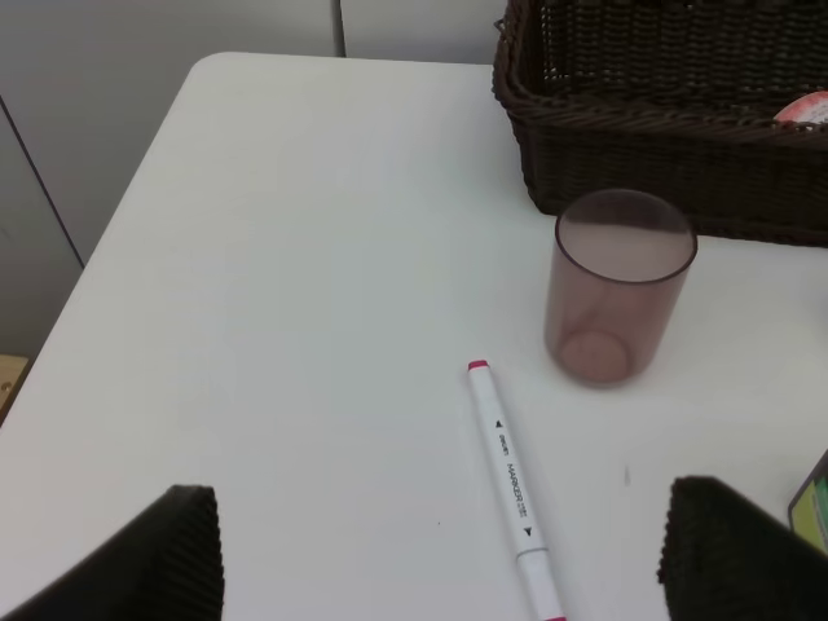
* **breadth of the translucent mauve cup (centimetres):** 6
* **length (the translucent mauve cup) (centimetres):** 10
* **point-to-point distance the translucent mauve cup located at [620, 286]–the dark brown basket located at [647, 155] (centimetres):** 12
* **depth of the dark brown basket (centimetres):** 43
